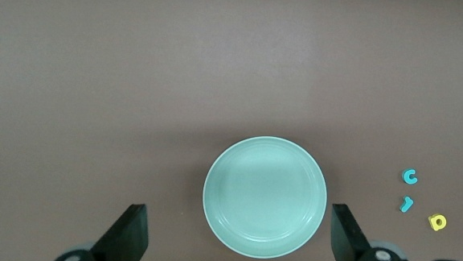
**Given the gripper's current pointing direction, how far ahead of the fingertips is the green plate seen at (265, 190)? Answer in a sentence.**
The axial distance from the jaws to the green plate seen at (265, 190) is 34.3 centimeters.

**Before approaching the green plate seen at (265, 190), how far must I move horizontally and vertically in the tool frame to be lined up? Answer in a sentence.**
The sideways and vertical offset from the gripper's axis to the green plate seen at (265, 190) is 2.0 centimeters to the right and 13.0 centimeters down.

